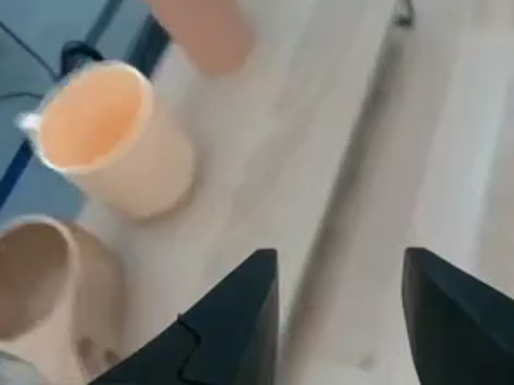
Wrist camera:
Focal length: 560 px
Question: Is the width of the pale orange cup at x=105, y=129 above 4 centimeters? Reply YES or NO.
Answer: YES

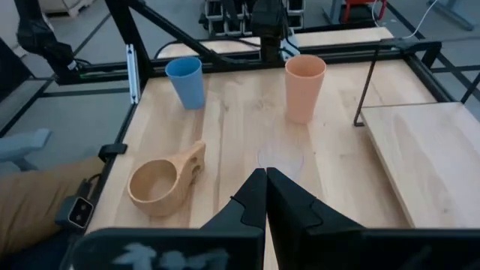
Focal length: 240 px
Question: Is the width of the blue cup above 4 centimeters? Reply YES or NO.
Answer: YES

